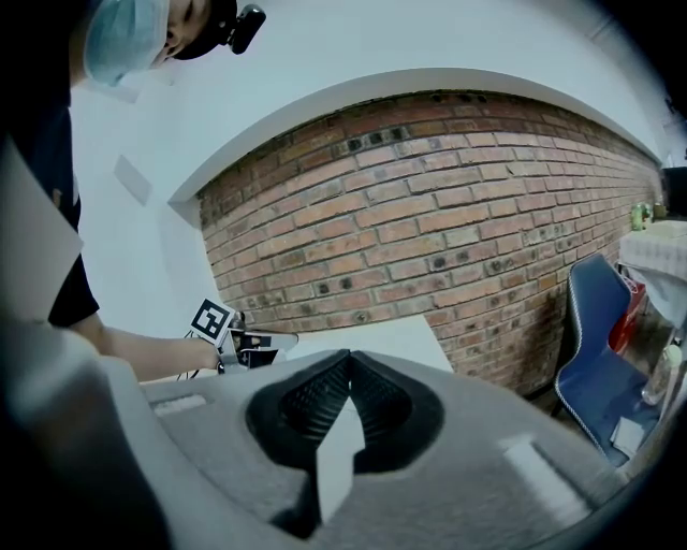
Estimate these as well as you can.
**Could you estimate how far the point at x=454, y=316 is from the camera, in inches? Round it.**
~18 inches

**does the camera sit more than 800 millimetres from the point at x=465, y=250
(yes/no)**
no

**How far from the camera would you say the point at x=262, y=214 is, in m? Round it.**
~0.52 metres

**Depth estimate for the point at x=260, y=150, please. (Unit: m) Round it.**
~0.47 metres

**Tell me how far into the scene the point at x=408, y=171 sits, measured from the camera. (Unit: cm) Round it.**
~41 centimetres

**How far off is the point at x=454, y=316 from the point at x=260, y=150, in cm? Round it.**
~90 centimetres

